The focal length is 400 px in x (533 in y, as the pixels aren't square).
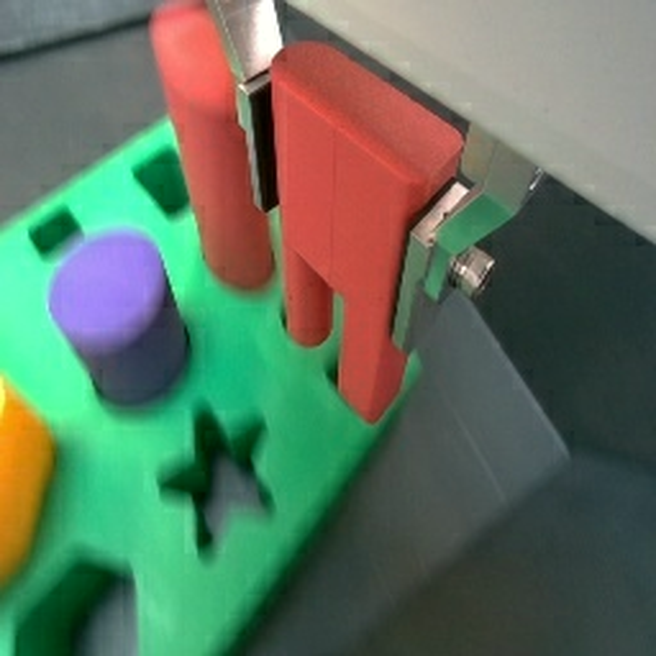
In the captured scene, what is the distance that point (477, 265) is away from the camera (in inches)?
4.17

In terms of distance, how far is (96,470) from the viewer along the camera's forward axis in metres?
0.19

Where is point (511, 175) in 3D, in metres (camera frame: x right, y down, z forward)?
(0.043, -0.026, 0.089)

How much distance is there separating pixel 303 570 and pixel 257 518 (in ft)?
0.18

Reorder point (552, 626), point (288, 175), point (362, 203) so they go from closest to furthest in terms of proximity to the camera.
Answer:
point (362, 203)
point (288, 175)
point (552, 626)

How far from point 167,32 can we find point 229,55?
56mm

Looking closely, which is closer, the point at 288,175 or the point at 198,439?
the point at 288,175

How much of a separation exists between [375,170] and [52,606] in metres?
0.20

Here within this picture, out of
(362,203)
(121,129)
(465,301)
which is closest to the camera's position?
(362,203)

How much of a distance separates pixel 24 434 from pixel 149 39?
0.38 meters

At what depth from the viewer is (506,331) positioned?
28.7 cm

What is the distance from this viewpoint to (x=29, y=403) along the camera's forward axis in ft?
0.66

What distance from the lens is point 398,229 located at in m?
0.11

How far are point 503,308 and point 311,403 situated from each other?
6.31 inches

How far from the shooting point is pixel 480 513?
242 millimetres

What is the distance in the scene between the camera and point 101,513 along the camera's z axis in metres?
0.18

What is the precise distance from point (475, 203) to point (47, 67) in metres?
0.47

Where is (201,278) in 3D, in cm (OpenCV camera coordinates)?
(-7.2, -2.3, 24.1)

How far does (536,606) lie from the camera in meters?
0.18

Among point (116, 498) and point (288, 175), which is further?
point (116, 498)

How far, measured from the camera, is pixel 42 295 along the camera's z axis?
0.753ft

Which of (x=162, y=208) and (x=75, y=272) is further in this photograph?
(x=162, y=208)

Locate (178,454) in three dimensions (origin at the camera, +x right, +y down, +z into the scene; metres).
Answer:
(-0.070, 0.047, 0.196)
